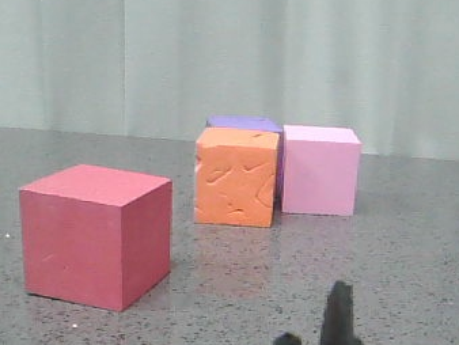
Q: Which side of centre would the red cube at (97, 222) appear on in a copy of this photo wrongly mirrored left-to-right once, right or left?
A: Right.
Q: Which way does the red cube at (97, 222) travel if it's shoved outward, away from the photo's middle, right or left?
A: Left.
